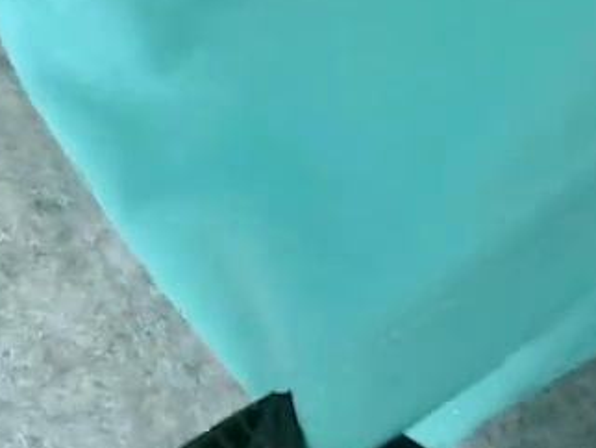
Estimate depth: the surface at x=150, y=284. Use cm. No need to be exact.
19
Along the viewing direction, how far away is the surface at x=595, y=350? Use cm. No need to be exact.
19
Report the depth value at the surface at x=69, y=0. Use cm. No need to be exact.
16
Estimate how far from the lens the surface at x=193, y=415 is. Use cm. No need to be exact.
20
